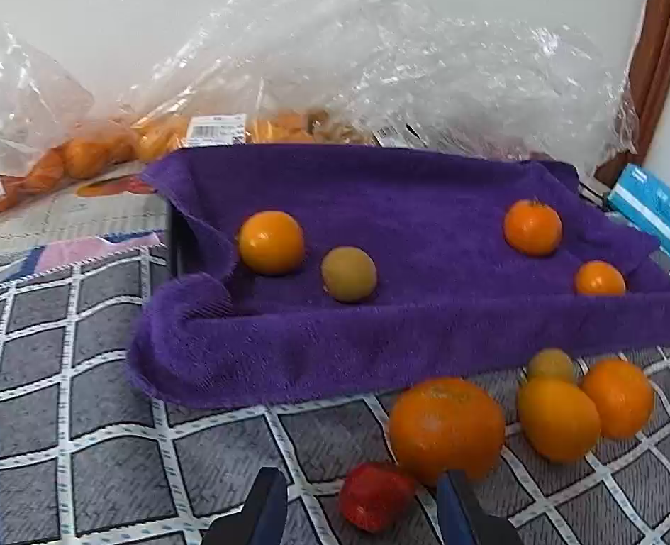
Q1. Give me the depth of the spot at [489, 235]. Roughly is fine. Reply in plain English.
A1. The depth is 12 inches.

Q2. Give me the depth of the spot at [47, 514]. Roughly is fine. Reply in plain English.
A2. The depth is 4 inches.

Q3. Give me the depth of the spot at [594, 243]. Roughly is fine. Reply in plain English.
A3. The depth is 12 inches.

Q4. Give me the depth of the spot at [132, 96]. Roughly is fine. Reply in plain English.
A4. The depth is 15 inches.

